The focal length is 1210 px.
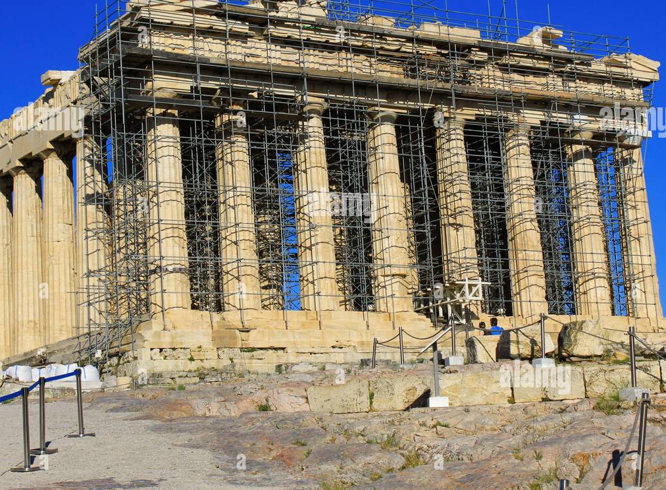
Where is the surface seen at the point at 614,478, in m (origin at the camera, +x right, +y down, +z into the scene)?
(3.69, 3.06, 15.90)

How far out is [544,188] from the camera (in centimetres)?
4980

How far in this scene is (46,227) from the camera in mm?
43345

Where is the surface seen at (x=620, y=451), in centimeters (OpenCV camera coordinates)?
(395, 284, 1670)

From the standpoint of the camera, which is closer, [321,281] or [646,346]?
[646,346]

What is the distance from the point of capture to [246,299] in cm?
3825

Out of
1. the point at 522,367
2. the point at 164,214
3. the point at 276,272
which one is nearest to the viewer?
the point at 522,367

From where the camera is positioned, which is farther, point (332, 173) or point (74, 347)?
point (332, 173)

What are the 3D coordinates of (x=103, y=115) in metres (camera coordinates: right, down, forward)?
(-7.43, -4.19, 39.36)

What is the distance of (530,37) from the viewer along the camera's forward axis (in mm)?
47613

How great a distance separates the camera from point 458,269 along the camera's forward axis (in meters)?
43.3

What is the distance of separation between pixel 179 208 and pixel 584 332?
14.4 metres

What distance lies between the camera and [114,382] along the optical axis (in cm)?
3344

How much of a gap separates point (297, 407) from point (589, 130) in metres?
26.3

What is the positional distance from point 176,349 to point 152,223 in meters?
4.20

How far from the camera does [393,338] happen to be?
36.6 meters

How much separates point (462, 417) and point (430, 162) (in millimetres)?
27620

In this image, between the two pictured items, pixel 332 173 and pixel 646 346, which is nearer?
pixel 646 346

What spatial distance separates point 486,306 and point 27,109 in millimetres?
18434

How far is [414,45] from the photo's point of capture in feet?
145

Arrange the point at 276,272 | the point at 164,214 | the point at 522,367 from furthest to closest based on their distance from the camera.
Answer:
the point at 276,272 > the point at 164,214 > the point at 522,367

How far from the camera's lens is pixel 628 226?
48.1 meters

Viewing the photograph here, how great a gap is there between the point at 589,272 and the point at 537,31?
9760 millimetres
